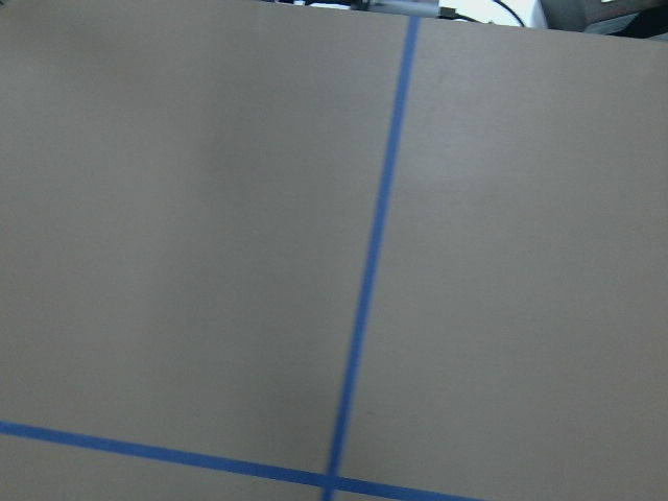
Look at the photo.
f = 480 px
Question: Compute the depth of pixel (x=614, y=51) in camera coordinates. (Unit: centimetres) Reply in plain English.
Answer: The depth is 42.2 cm.

Question: what depth is pixel (x=472, y=363) at
(Unit: centimetres) Reply in plain English.
Answer: 38.7 cm from the camera.

Question: Estimate, in the real 3D scene, the distance from pixel (x=472, y=363) to pixel (x=332, y=372). (Unit: centimetres) Reply in plain English.
Answer: My estimate is 11.3 cm.

Question: Is pixel (x=191, y=342) less than 20 cm from the camera?
Answer: no

Question: please estimate depth for pixel (x=541, y=119)
(Unit: centimetres) Reply in plain English.
Answer: Pixel (x=541, y=119) sits about 41.5 cm away.

Question: What distance is pixel (x=173, y=93) from the camera at in centimetres? Reply in plain English.
Answer: Looks like 42.6 cm.

Question: the depth at pixel (x=518, y=275) in centimetres? Reply in plain English.
Answer: It's about 39.7 cm away.

Question: What's the depth to pixel (x=332, y=372) in centimetres? Reply in plain English.
Answer: The camera is 38.9 cm from pixel (x=332, y=372).

